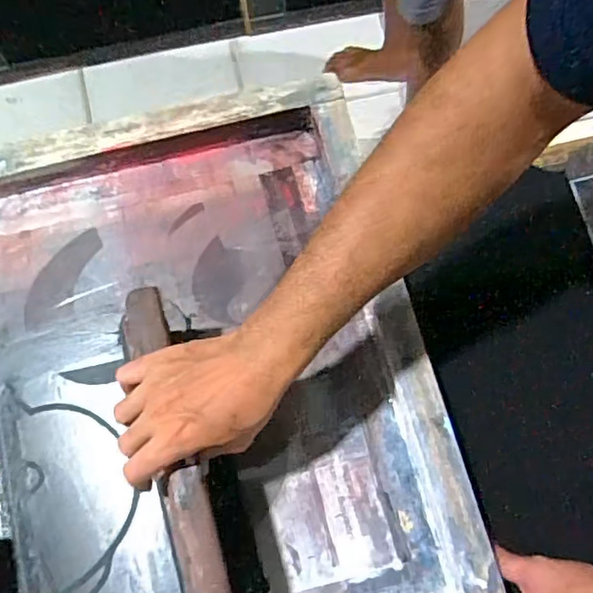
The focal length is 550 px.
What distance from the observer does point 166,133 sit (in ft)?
1.938

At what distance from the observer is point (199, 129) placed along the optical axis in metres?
0.594

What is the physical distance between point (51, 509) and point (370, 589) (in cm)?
30.2

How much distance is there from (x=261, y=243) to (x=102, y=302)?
169mm

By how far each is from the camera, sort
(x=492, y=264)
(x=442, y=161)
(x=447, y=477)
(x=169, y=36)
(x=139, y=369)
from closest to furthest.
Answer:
(x=442, y=161)
(x=139, y=369)
(x=447, y=477)
(x=492, y=264)
(x=169, y=36)

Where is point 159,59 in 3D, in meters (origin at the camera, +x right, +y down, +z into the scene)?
(-0.362, -0.610, 1.605)

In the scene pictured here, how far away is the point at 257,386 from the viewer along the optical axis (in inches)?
14.73

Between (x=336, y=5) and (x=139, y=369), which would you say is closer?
(x=139, y=369)

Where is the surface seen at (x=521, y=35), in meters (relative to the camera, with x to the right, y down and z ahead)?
(0.119, -0.133, 0.315)

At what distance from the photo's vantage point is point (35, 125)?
1.675m

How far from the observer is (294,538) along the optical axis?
474mm

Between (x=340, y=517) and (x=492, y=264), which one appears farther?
(x=492, y=264)

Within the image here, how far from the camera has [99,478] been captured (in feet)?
1.641

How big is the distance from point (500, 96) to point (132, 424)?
0.317m

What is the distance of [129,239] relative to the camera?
1.913ft

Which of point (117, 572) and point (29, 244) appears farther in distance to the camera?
point (29, 244)

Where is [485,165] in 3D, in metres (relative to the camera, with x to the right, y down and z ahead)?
(0.113, -0.075, 0.345)

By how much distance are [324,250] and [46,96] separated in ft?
5.007

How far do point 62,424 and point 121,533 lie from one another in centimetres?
11.9

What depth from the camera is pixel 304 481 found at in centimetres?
49.2

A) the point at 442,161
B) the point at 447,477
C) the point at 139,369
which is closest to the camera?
the point at 442,161

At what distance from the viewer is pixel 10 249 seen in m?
0.582

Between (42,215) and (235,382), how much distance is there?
0.339 metres
